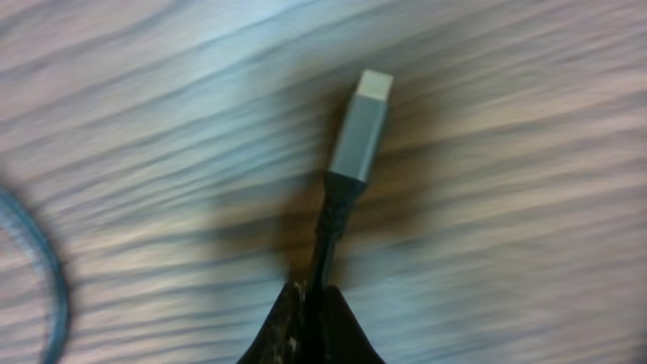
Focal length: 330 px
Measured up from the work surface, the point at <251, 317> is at 0.0 centimetres.
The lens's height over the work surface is 8.8 centimetres.
